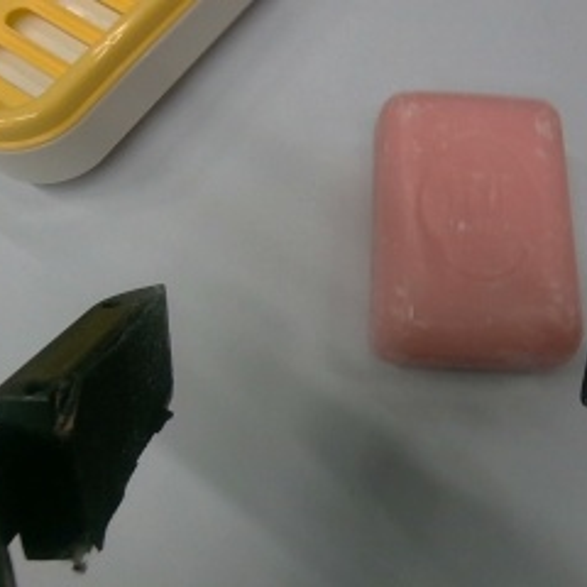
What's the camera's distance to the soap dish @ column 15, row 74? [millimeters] 177 mm
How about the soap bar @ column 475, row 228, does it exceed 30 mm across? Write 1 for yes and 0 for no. 1
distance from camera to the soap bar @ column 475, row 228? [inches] 5.5 in
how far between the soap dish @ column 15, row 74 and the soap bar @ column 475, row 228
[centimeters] 15.8 cm
